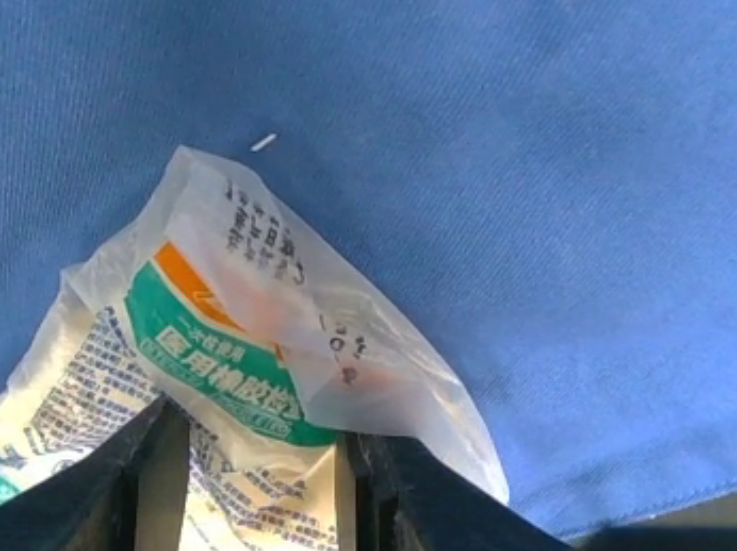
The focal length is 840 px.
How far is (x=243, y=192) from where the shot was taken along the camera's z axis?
0.381 feet

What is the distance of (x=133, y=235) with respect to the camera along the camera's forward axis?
0.405ft

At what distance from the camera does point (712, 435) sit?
6.43 inches

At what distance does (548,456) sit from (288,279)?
83 mm

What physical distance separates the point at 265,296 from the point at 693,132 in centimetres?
6.1

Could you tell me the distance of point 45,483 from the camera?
0.094m

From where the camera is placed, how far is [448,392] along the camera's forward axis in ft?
0.436

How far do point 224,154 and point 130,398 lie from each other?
1.68 inches

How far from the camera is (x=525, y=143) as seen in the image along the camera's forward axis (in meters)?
0.116

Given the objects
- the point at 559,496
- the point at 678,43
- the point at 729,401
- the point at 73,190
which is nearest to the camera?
the point at 678,43

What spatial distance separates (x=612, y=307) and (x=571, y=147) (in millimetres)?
34

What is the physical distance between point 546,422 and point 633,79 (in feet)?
0.249

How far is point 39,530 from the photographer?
79 millimetres

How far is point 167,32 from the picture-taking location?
10.6 centimetres

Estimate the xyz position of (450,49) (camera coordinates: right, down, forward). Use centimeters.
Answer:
(1.0, -2.8, 10.6)

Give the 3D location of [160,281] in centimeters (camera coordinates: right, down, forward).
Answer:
(-2.9, 0.1, 11.5)

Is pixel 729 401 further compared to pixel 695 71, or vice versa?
pixel 729 401

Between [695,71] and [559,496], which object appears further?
[559,496]

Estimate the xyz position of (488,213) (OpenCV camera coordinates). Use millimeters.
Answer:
(17, -9, 126)

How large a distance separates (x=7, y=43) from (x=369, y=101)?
4.8 centimetres

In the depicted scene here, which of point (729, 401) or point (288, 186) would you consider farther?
point (729, 401)

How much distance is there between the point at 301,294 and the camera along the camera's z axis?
0.116 meters

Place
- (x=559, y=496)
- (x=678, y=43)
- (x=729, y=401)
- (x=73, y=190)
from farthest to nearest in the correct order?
(x=559, y=496) → (x=729, y=401) → (x=73, y=190) → (x=678, y=43)
